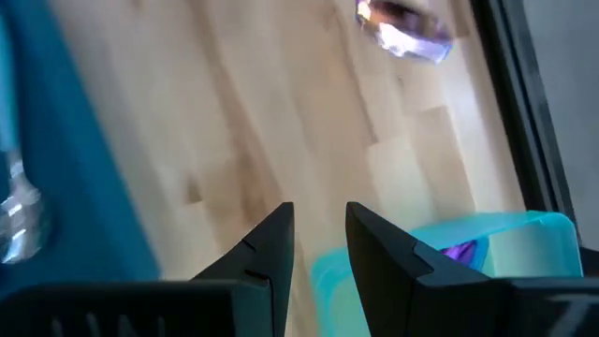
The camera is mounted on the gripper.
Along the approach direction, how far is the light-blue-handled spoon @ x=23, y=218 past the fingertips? 7.0 cm
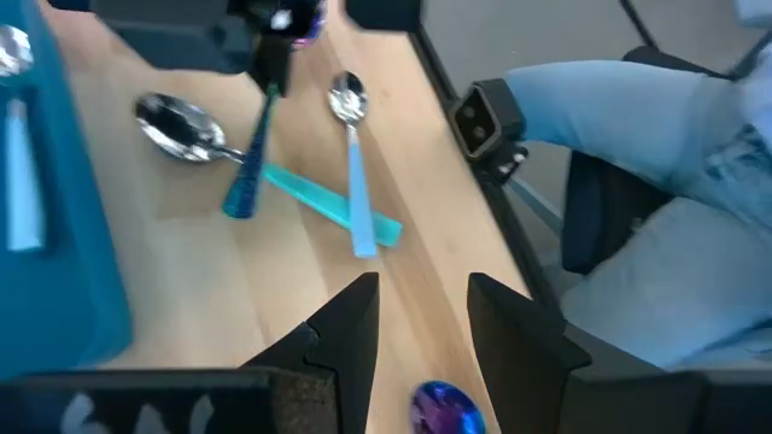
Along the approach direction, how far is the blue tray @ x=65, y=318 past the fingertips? 8.8 cm
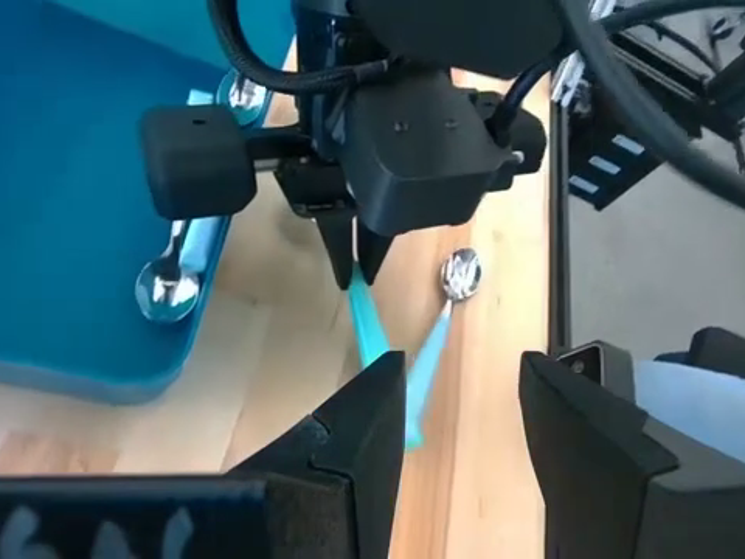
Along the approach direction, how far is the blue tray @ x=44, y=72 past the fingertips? 21.5 cm
